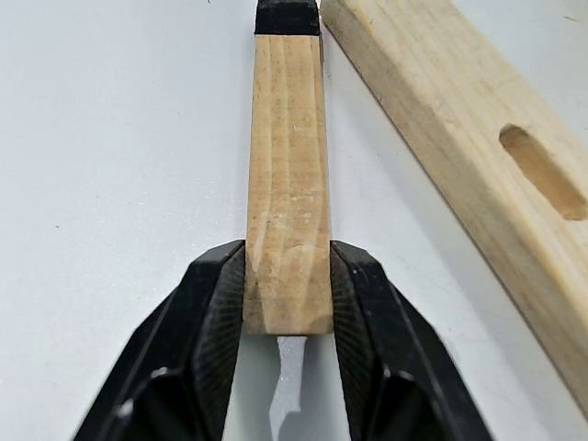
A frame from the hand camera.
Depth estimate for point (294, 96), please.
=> Somewhere near 4.3 inches.
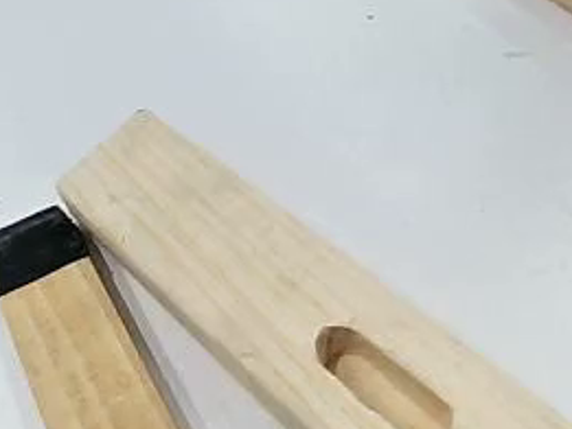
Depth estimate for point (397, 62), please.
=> Somewhere near 8.9 inches.
